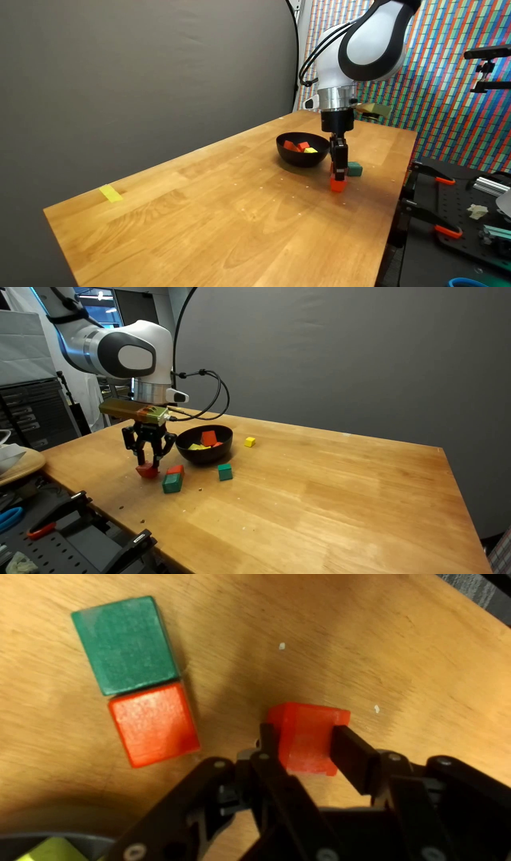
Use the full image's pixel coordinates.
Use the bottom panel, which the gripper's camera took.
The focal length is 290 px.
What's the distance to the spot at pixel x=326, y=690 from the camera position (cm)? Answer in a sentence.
In camera coordinates, the spot at pixel x=326, y=690 has a depth of 19.7 cm.

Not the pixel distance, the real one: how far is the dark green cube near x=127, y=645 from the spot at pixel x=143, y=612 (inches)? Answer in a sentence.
The spot at pixel x=143, y=612 lies at a distance from the dark green cube near x=127, y=645 of about 0.7 in.

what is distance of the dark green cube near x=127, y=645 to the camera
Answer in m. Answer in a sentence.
Measured from the camera, the dark green cube near x=127, y=645 is 0.138 m away.

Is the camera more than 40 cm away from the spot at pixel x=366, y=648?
No

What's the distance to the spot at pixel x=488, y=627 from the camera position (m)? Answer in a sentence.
The camera sees the spot at pixel x=488, y=627 at a depth of 0.216 m.

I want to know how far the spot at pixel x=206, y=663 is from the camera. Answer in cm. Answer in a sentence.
The camera sees the spot at pixel x=206, y=663 at a depth of 17.5 cm.

